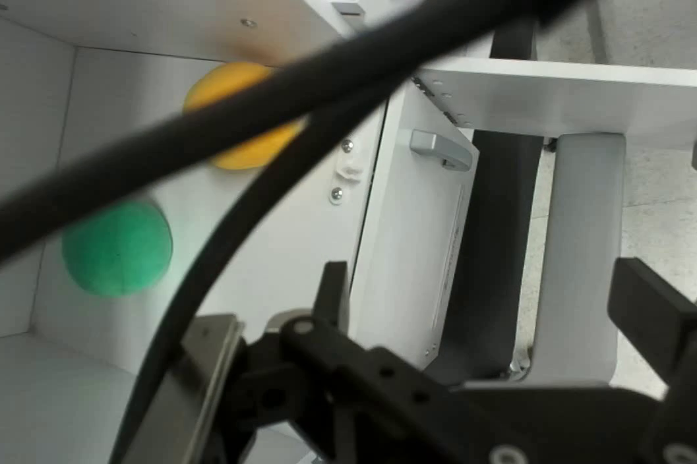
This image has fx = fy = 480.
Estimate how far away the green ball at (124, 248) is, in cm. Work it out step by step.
Actual size: about 8.2 cm
Edges: (69, 272), (169, 230)
Apparent size = sqrt((169 - 69)^2 + (272 - 230)^2) = 108 px
Depth = focal length * actual size / apparent size = 480 * 8.2 / 108 = 36.4 cm
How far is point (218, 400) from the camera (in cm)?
9.2
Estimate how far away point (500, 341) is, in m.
0.614
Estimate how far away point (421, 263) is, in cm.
41.1
